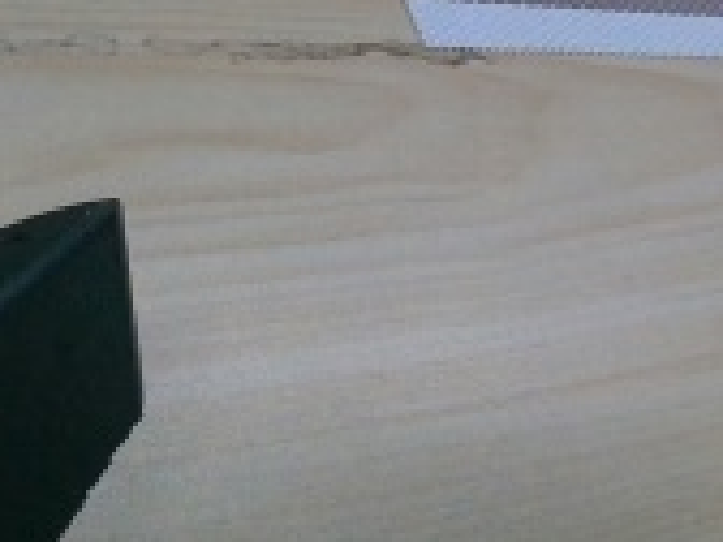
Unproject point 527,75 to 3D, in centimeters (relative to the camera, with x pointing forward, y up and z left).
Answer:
(18.4, 3.9, -3.4)

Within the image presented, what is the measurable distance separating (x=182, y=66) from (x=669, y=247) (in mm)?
92

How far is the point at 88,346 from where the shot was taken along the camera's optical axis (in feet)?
0.258

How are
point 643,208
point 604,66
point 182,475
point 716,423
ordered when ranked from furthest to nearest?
point 604,66, point 643,208, point 716,423, point 182,475

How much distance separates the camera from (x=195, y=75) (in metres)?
0.161

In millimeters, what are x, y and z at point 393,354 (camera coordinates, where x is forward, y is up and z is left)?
(138, -12, -5)

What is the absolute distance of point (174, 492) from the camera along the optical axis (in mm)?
119

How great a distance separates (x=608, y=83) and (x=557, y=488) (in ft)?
0.308

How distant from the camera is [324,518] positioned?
12.2 centimetres

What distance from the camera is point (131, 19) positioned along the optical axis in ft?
0.545

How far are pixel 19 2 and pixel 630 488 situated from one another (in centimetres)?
12.6

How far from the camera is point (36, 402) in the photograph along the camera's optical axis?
7.3 centimetres

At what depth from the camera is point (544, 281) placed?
0.153m

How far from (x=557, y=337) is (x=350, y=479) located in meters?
0.042

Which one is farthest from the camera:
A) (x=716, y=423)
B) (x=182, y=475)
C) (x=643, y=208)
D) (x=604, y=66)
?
(x=604, y=66)

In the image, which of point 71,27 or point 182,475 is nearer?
point 182,475

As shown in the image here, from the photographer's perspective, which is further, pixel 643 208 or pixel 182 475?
pixel 643 208

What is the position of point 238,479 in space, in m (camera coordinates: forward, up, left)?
(0.122, -0.026, 0.015)

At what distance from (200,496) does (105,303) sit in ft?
0.150

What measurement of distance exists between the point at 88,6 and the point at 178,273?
0.189 feet

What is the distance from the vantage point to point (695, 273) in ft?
0.535

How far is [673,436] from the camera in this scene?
0.141m

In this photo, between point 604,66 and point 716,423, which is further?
point 604,66
